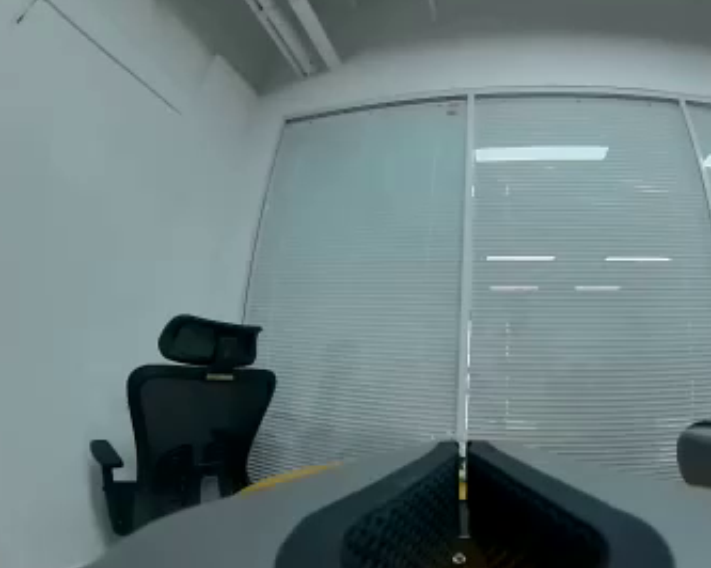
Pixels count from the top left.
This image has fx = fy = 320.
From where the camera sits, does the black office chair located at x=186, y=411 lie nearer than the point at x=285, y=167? Yep.
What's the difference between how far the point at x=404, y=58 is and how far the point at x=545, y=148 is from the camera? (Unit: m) ~0.43 meters.
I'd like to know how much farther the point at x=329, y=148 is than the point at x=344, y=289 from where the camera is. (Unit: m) ~0.22 meters.
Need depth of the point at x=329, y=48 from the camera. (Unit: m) ~1.65 meters.
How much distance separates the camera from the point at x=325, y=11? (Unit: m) ~1.95 meters.
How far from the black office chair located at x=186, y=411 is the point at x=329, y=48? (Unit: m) ~1.85 meters.
